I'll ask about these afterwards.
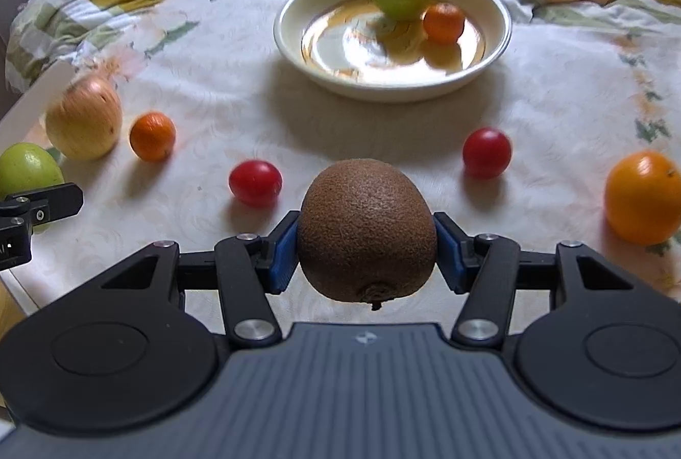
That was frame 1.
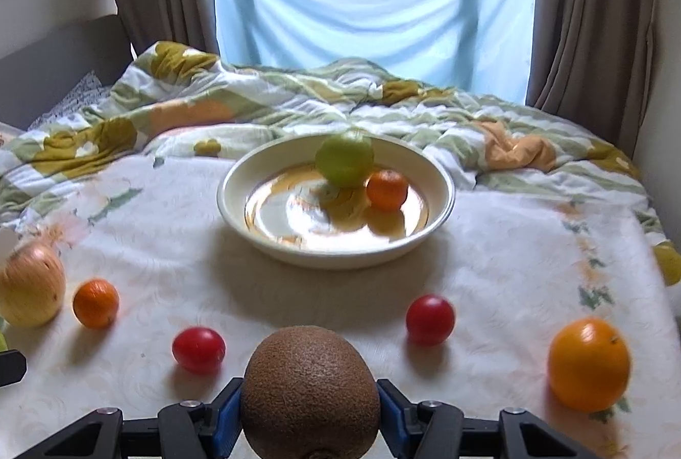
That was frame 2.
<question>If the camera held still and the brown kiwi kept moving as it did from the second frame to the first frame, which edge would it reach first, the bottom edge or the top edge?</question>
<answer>the top edge</answer>
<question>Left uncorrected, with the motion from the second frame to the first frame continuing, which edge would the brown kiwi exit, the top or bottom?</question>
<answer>top</answer>
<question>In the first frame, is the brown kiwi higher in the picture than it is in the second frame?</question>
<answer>yes</answer>
